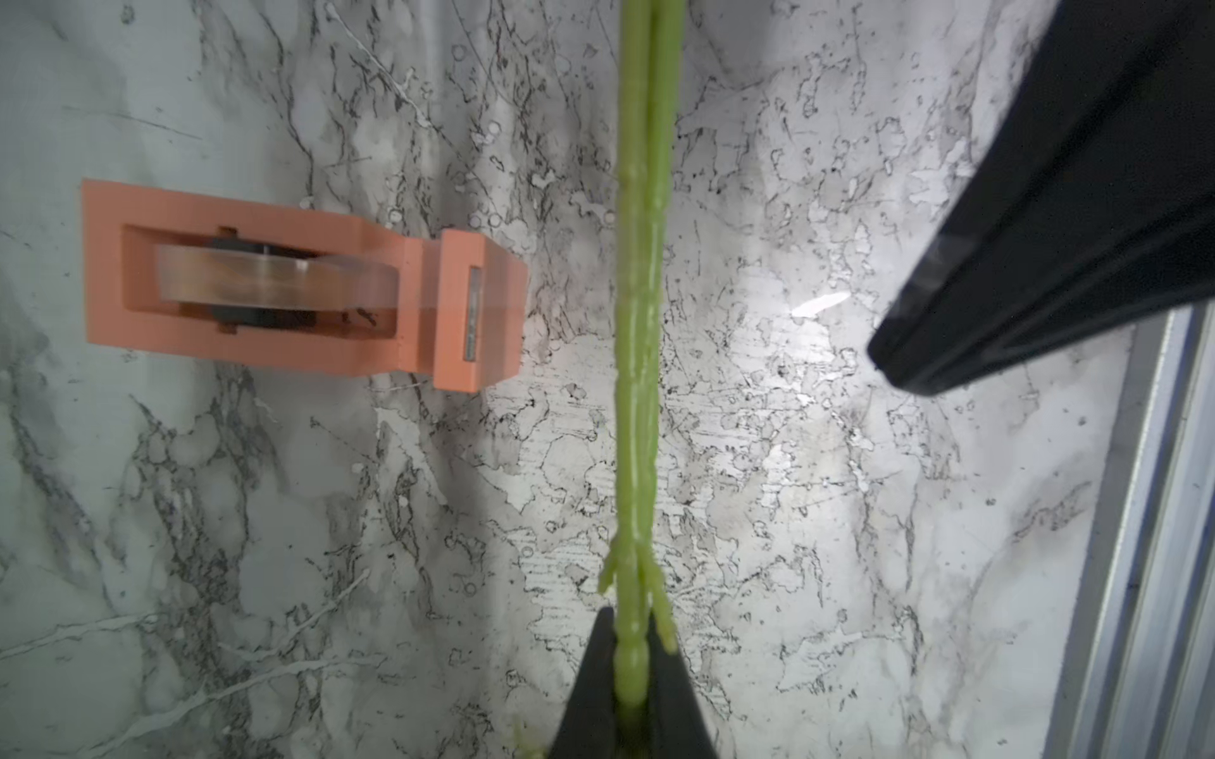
1. What does the tape measure across?
1.4 cm
